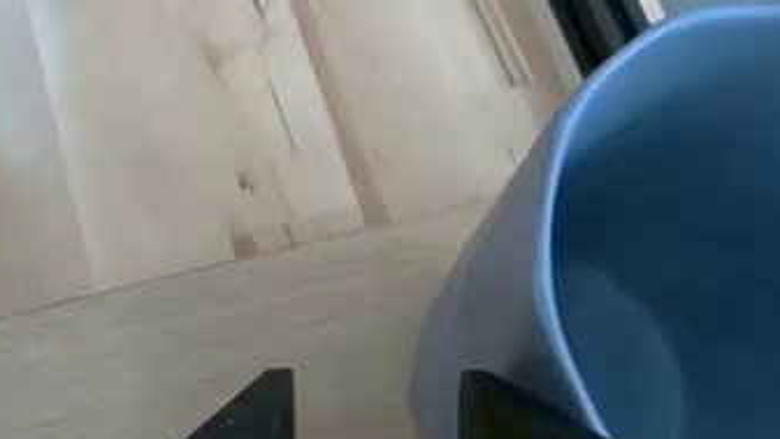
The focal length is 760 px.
The side-to-side move that centers the gripper on the light blue ceramic mug at <750, 277> is 79 mm to the right.
In camera coordinates, the light blue ceramic mug at <750, 277> has a depth of 156 mm.
